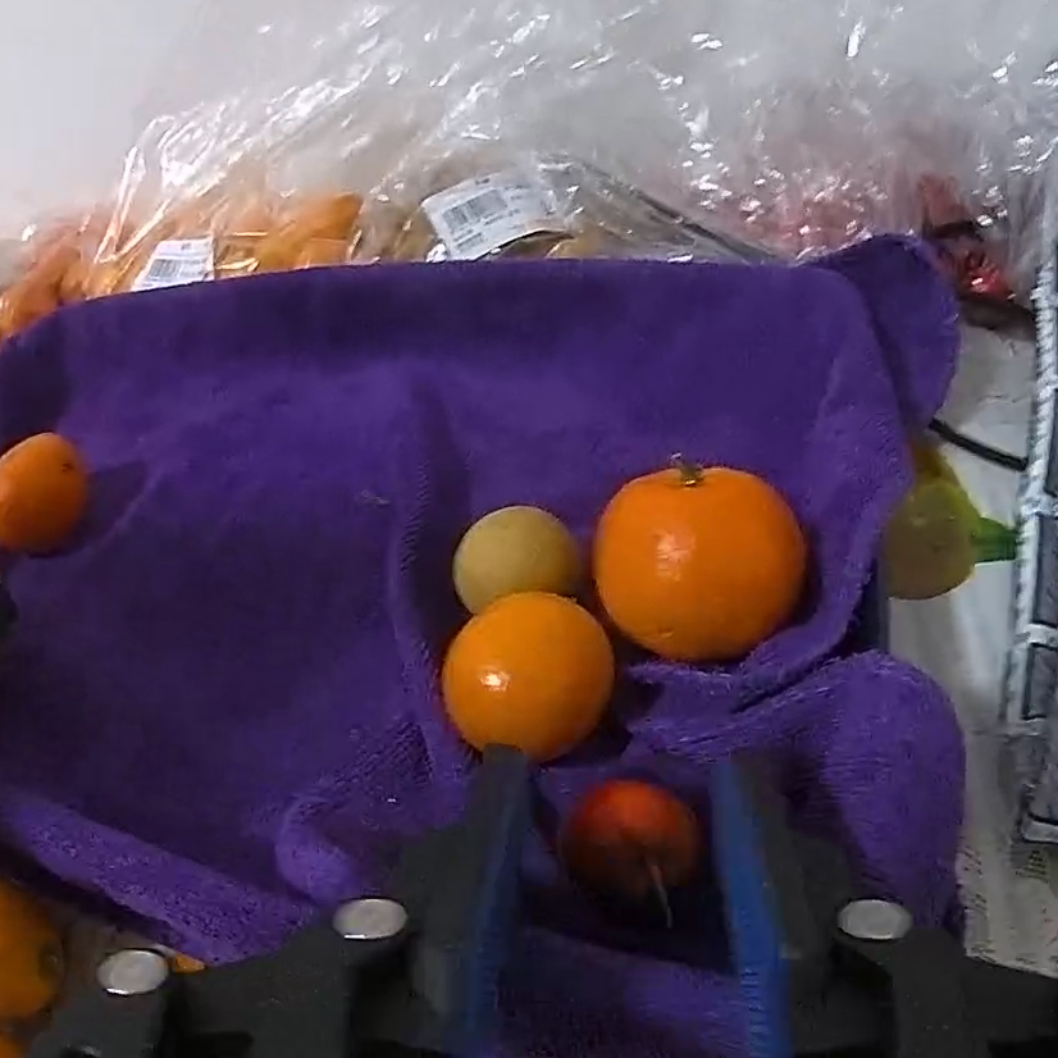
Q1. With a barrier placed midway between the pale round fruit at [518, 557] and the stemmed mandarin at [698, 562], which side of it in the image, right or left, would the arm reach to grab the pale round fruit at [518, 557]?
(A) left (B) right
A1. A

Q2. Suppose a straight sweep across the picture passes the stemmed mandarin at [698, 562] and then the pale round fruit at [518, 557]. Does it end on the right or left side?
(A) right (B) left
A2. B

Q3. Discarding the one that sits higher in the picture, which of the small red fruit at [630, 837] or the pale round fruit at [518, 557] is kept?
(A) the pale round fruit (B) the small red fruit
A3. B

